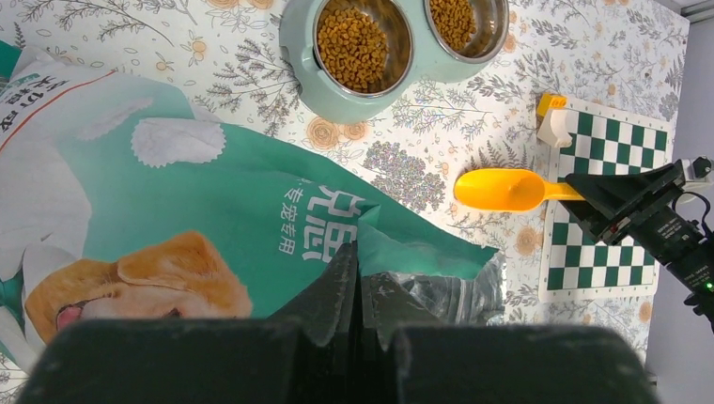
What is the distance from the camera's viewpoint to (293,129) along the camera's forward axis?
45.9 cm

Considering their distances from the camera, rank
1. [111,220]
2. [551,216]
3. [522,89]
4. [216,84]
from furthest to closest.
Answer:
[551,216] → [522,89] → [216,84] → [111,220]

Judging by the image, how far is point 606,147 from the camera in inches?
27.18

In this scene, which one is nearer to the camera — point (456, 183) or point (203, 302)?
point (203, 302)

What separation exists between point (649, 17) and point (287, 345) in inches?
37.34

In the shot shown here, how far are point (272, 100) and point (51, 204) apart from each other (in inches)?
10.90

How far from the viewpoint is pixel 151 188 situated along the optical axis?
0.191 m

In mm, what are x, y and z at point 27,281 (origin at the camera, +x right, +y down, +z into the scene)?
(-158, 38, 194)

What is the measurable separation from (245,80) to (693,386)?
3.095 feet

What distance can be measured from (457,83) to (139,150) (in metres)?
0.451

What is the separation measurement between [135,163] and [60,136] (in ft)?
0.181

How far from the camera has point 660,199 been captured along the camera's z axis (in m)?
0.466

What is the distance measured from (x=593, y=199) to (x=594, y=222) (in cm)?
6.7

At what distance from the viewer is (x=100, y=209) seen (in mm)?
196

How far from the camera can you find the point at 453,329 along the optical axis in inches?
1.32

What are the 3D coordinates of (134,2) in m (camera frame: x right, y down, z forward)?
(-0.213, -0.192, 0.387)

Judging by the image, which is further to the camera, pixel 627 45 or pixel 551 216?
pixel 627 45

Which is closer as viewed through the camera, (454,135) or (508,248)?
(454,135)

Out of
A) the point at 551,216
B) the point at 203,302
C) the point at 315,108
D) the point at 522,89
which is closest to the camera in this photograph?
the point at 203,302

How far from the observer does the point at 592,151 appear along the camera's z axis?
675mm

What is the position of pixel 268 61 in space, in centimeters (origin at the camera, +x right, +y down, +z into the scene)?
(-9.7, -15.4, 44.3)

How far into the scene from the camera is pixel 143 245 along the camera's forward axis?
0.605 ft

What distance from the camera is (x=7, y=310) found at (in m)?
0.202
